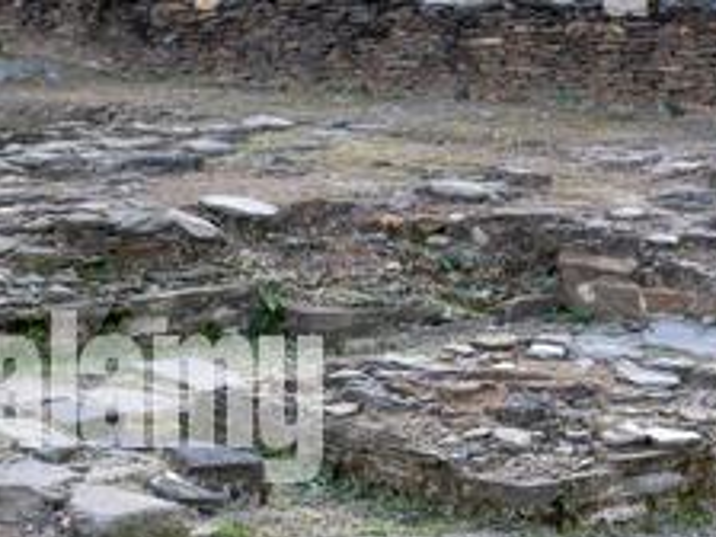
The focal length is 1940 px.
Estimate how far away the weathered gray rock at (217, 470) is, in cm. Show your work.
Endpoints: (167, 460), (265, 476)
Actual size ≈ 27.2 cm
Apparent size = √((265 − 167)² + (476 − 460)²) = 99 px
Depth = focal length × actual size ÷ apparent size = 1940 × 27.2 ÷ 99 = 533.0 cm
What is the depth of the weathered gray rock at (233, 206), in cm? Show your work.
Endpoints: (197, 202), (280, 210)
Actual size ≈ 33.9 cm
Apparent size = √((280 − 197)² + (210 − 202)²) = 83 px
Depth = focal length × actual size ÷ apparent size = 1940 × 33.9 ÷ 83 = 792.4 cm
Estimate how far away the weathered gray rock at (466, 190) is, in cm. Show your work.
Endpoints: (420, 187), (502, 193)
Actual size ≈ 35.0 cm
Apparent size = √((502 − 420)² + (193 − 187)²) = 82 px
Depth = focal length × actual size ÷ apparent size = 1940 × 35.0 ÷ 82 = 828.0 cm
